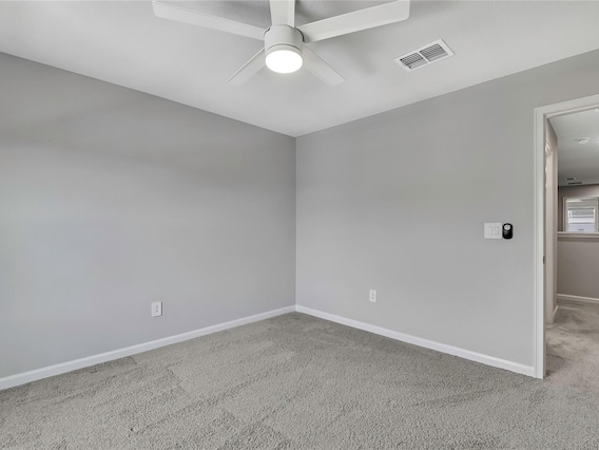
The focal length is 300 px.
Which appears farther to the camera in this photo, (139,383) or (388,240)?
(388,240)

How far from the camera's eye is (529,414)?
1832mm

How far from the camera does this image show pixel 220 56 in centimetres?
211

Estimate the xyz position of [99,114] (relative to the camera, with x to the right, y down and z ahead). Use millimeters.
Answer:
(-1648, -908, 2442)

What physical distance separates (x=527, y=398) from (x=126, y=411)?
2.54 metres

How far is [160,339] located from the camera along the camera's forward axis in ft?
9.09

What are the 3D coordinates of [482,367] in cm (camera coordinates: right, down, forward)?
(145, 113, 243)

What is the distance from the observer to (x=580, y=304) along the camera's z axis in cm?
453

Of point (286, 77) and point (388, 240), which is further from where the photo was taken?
point (388, 240)

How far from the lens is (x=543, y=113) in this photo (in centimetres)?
226

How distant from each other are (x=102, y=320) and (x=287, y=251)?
214 centimetres

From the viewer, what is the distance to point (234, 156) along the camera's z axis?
11.1 feet

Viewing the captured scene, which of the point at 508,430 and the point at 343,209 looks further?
the point at 343,209

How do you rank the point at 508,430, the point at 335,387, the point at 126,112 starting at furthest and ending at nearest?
the point at 126,112
the point at 335,387
the point at 508,430

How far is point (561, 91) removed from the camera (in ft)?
7.23

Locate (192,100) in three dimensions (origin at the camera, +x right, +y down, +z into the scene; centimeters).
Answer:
(-103, -120, 288)

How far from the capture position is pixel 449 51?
206cm

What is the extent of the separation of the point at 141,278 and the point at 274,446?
72.0 inches

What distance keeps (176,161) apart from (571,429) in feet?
11.3

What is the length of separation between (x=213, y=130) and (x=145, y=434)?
2665mm

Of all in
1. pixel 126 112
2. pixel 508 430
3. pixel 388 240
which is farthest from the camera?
pixel 388 240

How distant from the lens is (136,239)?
8.64 ft

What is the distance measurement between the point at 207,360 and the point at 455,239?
7.79 feet
